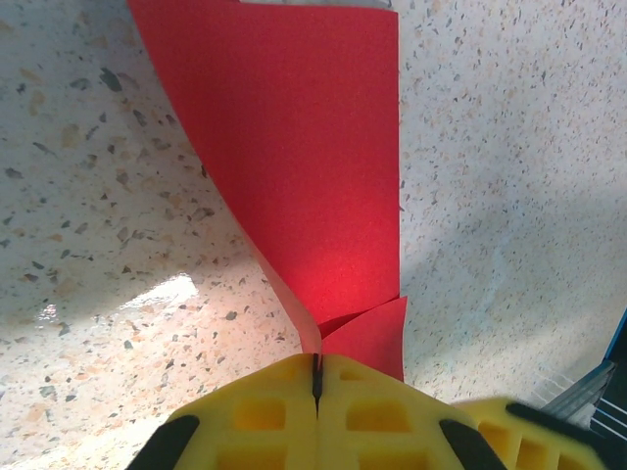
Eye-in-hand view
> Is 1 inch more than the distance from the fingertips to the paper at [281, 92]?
No
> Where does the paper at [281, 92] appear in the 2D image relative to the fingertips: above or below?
Above
